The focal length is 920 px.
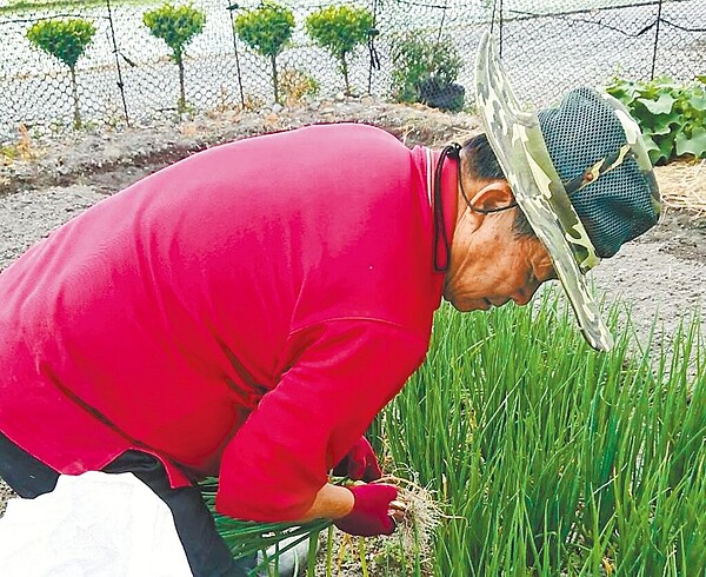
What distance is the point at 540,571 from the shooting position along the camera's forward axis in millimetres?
1283

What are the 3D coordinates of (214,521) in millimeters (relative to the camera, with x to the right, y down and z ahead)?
(-212, 356, 1408)

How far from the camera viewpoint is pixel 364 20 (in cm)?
628

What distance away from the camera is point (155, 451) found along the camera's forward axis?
49.4 inches

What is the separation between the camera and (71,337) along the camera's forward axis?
3.74ft

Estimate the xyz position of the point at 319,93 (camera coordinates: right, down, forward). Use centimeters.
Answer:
(-24, -139, 654)

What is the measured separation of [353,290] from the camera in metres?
1.03

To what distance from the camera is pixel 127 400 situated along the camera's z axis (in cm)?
118

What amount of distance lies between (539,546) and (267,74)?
21.2ft

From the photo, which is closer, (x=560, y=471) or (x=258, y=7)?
(x=560, y=471)

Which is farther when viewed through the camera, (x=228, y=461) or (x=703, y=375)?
(x=703, y=375)

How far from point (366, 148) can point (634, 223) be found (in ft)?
1.08

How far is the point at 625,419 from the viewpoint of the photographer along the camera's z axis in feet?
5.46

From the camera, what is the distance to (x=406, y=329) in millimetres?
1052

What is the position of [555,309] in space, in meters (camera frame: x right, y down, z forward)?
(0.48, 0.05, 2.18)

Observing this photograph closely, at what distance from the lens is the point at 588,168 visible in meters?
1.05

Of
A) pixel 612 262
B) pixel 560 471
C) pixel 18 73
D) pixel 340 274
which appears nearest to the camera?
pixel 340 274

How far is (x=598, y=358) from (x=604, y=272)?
156 cm

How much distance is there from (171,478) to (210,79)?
741 cm

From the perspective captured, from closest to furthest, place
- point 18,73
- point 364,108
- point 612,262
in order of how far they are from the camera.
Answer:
point 612,262 < point 364,108 < point 18,73

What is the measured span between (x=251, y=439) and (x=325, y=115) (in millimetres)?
4649

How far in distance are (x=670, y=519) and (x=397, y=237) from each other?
25.4 inches

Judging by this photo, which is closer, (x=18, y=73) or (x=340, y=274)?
(x=340, y=274)
